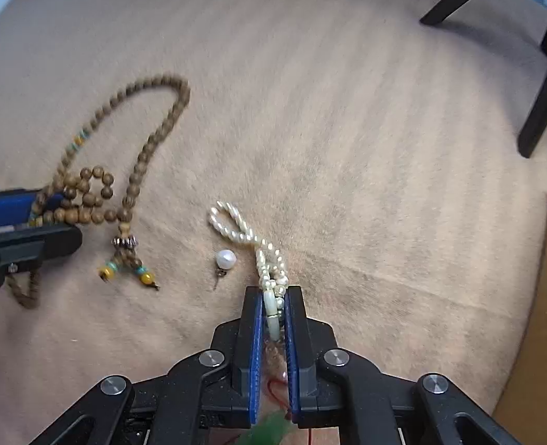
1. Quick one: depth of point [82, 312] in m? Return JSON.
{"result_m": 0.143}
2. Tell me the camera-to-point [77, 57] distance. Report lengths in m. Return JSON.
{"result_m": 0.203}
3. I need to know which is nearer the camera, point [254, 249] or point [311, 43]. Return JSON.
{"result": "point [254, 249]"}
